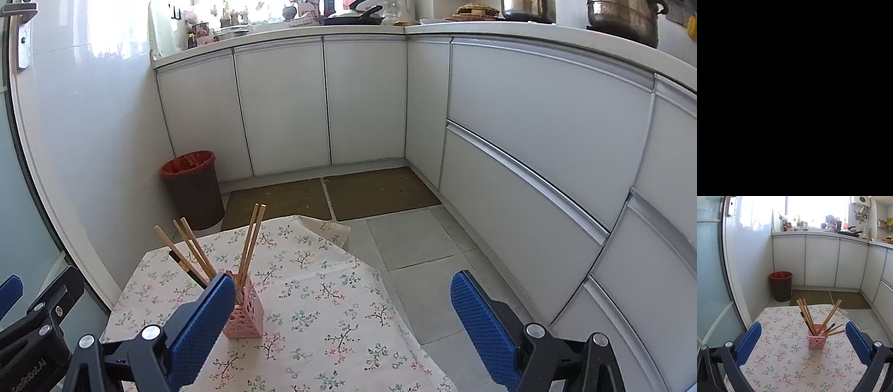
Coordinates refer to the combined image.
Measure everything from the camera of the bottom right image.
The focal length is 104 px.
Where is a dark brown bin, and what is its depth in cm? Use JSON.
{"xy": [781, 286], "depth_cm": 105.0}
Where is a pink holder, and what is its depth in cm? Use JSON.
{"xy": [817, 340], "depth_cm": 37.2}
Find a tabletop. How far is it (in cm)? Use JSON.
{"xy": [787, 368], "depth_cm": 31.9}
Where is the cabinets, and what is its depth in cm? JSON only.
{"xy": [820, 261], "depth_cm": 116.6}
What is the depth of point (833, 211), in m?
1.298
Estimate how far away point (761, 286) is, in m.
0.942
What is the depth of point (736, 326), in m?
0.416
